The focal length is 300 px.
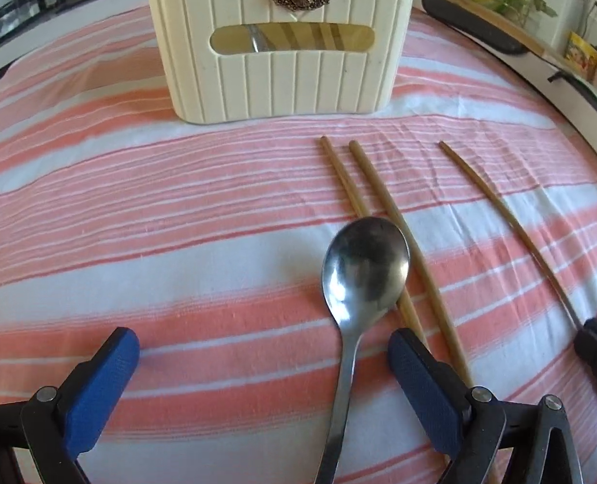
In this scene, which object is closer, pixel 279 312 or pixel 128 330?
pixel 128 330

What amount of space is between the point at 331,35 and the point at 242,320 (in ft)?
0.520

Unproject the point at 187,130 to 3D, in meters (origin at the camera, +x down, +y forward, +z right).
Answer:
(-0.072, 0.173, -0.069)

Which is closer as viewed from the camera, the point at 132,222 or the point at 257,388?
the point at 257,388

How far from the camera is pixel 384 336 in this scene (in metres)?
0.114

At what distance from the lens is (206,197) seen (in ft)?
0.472

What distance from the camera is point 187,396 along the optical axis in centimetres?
9.5

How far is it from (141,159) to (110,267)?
73mm

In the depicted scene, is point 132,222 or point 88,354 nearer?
point 88,354

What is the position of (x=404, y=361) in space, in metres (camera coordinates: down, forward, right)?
(0.042, 0.097, 0.039)

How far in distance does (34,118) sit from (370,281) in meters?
0.315

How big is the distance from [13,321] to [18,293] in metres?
0.016

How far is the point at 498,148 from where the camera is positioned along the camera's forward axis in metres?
0.199

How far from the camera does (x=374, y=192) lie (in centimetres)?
15.6

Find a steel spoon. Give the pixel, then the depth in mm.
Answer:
[365,264], 111 mm

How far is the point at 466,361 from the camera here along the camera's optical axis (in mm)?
110

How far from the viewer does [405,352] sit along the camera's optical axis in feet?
0.318

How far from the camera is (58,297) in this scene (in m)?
0.106

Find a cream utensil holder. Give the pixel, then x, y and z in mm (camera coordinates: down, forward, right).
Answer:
(281, 30), at (-117, 135, -6)
